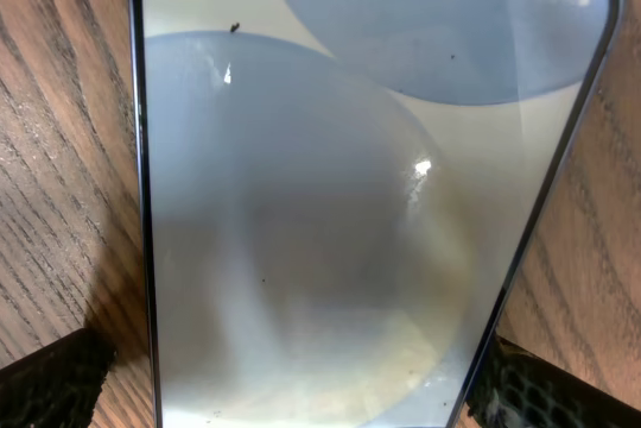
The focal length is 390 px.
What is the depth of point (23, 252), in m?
0.086
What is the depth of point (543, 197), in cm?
8.2
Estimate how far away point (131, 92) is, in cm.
7.2
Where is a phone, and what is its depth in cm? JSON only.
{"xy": [356, 124], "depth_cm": 7.3}
